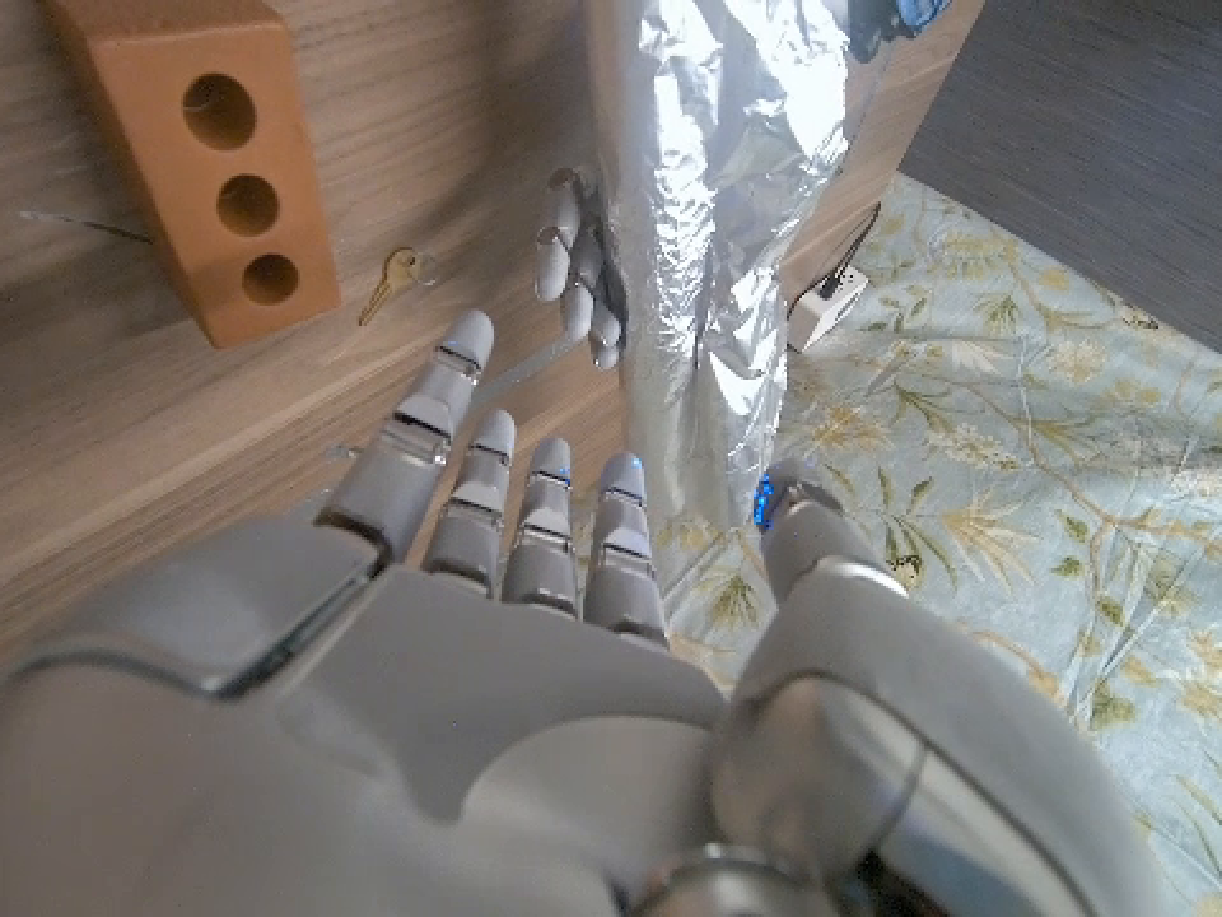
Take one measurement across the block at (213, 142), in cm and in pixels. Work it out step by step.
Physical span ≈ 5.4 cm
Edges: (139, 178), (302, 100)
Apparent span = sqrt((302 - 139)^2 + (178 - 100)^2) = 181 px
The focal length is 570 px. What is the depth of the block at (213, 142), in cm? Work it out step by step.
Distance = focal length * physical span / apparent span = 570 * 5.4 / 181 = 17.0 cm
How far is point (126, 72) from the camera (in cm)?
15.3
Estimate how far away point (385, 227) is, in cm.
28.2
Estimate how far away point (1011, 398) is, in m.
0.76
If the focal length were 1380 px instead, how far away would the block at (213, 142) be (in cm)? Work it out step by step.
Distance = focal length * physical span / apparent span = 1380 * 5.4 / 181 = 41.2 cm
